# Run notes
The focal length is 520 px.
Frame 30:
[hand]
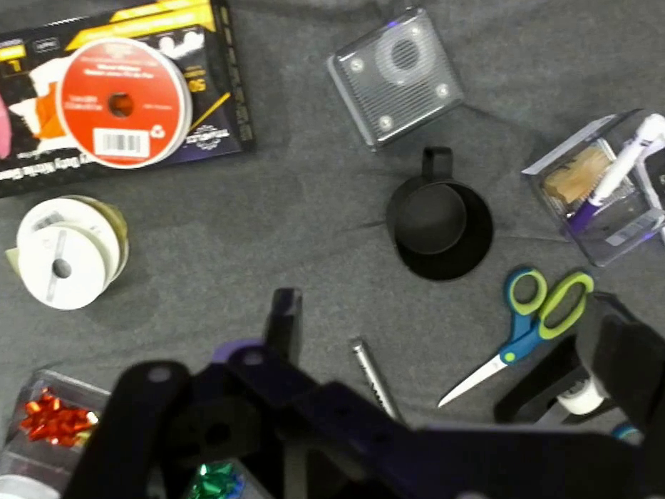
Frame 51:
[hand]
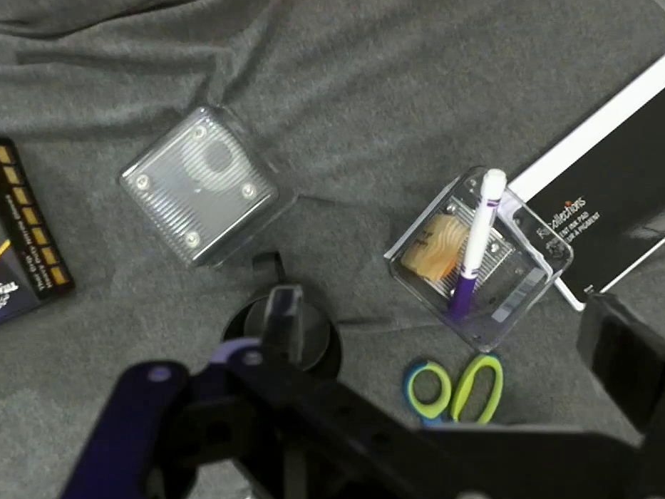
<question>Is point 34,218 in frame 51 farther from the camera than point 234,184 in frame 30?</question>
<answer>No.</answer>
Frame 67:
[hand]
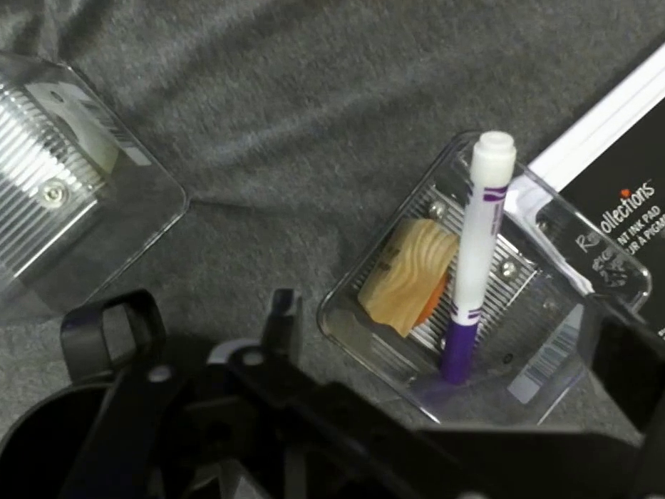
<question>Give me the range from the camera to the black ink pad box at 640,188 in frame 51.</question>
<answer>43.8 cm.</answer>
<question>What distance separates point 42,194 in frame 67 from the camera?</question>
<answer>20.6 cm.</answer>
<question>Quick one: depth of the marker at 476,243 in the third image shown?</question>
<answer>21.4 cm.</answer>
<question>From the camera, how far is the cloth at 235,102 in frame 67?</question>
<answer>28.0 cm.</answer>
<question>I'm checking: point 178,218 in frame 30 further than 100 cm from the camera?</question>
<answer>No.</answer>
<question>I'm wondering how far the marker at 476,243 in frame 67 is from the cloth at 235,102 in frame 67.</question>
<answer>14.9 cm.</answer>
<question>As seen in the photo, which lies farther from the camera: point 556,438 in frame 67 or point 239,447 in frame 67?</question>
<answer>Point 239,447 in frame 67.</answer>
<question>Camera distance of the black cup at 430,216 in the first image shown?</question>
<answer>50.2 cm.</answer>
